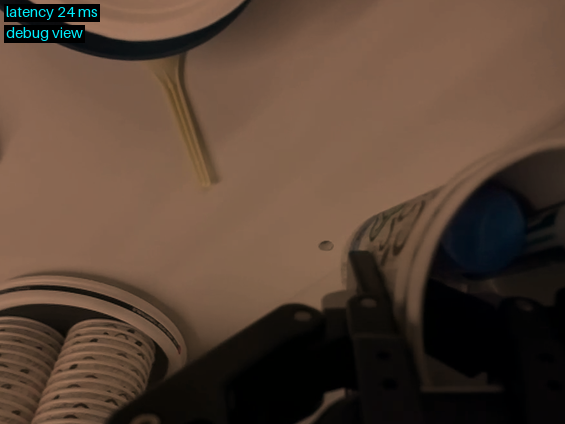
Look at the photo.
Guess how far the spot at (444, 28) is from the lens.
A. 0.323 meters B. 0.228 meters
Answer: A
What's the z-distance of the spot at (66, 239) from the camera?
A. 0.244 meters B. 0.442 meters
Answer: B
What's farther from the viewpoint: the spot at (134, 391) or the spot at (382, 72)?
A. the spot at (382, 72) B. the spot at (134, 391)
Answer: B
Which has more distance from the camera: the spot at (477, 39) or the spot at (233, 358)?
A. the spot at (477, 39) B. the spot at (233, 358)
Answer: A
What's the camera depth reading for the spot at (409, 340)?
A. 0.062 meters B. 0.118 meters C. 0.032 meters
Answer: B
